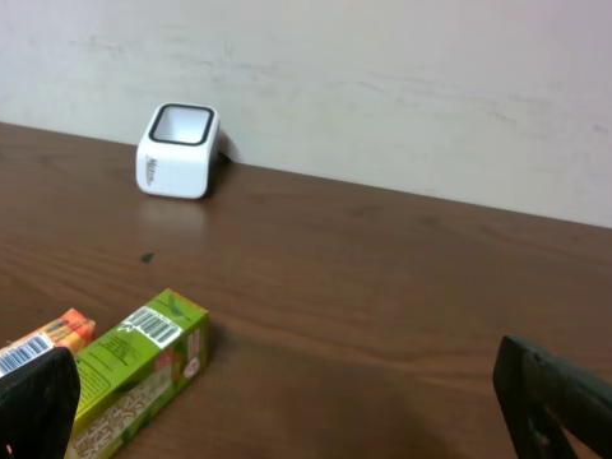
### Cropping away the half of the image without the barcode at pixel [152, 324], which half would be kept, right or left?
left

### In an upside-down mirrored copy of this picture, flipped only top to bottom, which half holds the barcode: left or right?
left

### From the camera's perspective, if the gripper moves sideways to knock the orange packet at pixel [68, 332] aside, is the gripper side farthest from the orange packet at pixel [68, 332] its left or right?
right

